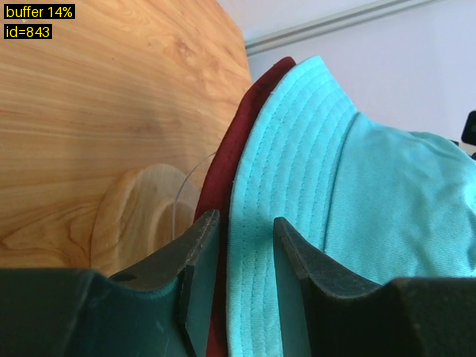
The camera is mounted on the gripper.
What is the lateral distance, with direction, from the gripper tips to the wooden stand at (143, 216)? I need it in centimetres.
left: 7.6 centimetres
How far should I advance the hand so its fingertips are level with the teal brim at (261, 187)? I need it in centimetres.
1.9 centimetres
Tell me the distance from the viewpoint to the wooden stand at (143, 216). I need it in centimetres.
23.3 centimetres
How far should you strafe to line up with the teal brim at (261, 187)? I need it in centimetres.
right: 0.7 centimetres
